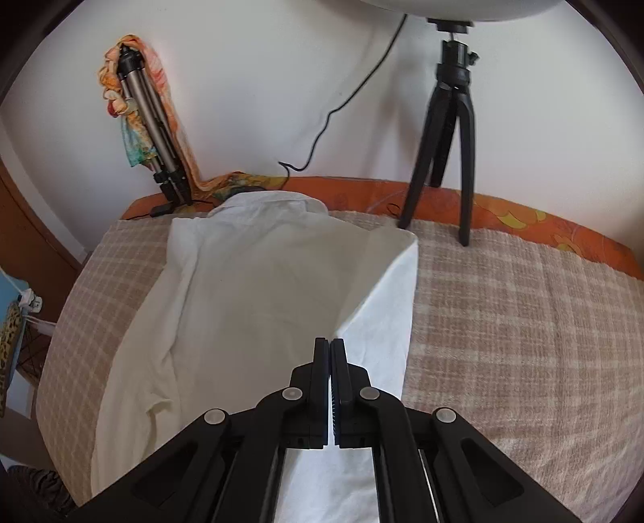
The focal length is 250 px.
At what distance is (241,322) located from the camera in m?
0.219

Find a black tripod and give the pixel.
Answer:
(443,141)

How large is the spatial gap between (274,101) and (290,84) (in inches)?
1.36

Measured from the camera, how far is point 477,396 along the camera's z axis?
0.486ft

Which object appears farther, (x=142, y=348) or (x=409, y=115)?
(x=409, y=115)

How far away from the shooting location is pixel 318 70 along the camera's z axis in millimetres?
219

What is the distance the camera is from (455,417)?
6.1 centimetres

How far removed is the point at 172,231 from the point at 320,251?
0.203 meters

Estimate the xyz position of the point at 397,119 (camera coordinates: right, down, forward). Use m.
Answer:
(0.090, -0.194, 0.253)

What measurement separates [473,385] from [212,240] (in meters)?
0.301

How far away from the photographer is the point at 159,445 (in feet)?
0.453

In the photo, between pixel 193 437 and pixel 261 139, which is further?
pixel 261 139

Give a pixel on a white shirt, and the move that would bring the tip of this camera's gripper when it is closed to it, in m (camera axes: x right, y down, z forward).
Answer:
(262, 282), offset (-0.061, -0.032, 0.108)

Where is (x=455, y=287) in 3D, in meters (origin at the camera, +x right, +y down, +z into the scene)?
(0.120, 0.009, 0.208)

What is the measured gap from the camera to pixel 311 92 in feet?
0.808

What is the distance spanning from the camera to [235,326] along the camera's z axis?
8.53 inches

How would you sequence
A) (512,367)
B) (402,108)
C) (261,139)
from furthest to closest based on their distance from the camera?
(261,139), (402,108), (512,367)

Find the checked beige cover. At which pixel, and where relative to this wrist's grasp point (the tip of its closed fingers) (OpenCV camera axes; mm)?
[503, 302], offset (165, -14, 59)

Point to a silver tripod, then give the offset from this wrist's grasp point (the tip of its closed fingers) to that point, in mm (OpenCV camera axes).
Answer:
(149, 121), offset (-257, -266, 116)

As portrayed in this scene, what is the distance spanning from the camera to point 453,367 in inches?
6.58

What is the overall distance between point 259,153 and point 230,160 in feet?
0.188
